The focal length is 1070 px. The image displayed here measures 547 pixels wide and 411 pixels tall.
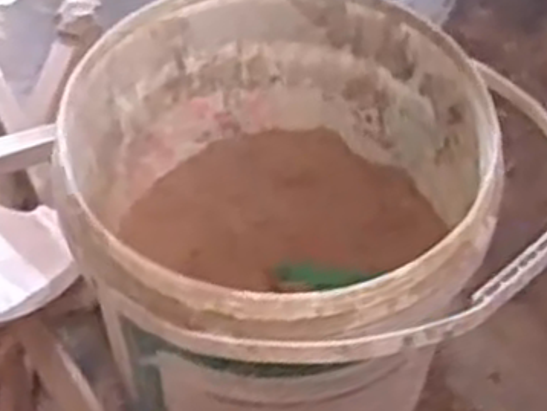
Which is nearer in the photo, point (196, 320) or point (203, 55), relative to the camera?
point (196, 320)

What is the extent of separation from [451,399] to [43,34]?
64.7 cm

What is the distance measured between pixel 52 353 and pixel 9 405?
56 millimetres

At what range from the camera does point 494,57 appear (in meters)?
1.222

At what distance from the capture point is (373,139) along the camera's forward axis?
0.894 meters

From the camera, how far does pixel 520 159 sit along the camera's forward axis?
3.752 feet

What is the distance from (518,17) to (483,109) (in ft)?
2.145

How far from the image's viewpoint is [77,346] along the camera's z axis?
2.980ft

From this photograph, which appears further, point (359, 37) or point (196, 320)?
point (359, 37)

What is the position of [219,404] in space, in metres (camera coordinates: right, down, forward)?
(-0.037, 0.137, 0.750)

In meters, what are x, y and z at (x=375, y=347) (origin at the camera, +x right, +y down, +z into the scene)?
(0.057, 0.080, 0.603)

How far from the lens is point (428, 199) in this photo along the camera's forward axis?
87.0 cm

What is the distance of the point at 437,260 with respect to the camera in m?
0.655

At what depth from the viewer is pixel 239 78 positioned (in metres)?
0.880

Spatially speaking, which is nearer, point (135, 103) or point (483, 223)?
point (483, 223)

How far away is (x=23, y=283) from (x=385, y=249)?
0.945 feet

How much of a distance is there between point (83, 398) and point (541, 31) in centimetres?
75.2

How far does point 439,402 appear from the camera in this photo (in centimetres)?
94.5

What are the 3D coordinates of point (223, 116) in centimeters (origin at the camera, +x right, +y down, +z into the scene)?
(-4.1, -7.4, 90.1)

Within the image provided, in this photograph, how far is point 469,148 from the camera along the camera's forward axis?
0.780m

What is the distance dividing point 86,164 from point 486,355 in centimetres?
43.6
